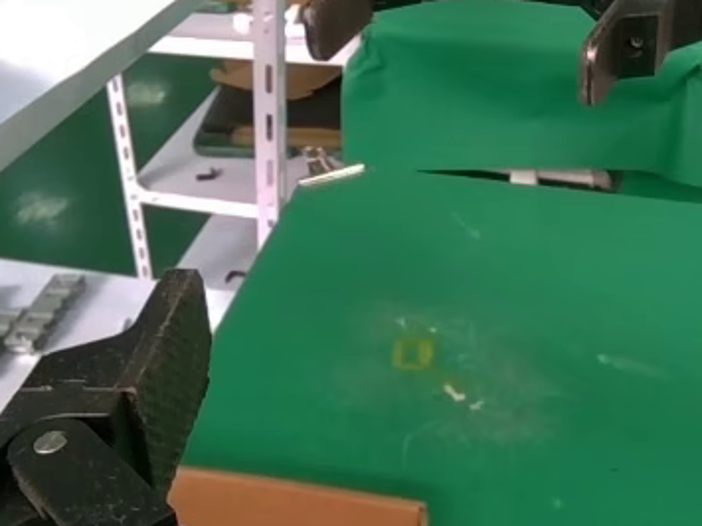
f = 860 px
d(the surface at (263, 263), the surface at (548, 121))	2.6 ft
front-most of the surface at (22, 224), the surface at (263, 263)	the surface at (263, 263)
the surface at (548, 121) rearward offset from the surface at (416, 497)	2.8 ft
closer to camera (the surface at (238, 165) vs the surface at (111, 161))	the surface at (238, 165)
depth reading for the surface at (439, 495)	1.9 ft
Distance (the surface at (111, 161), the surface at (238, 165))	2.8 ft
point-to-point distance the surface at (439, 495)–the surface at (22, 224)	6.6 ft
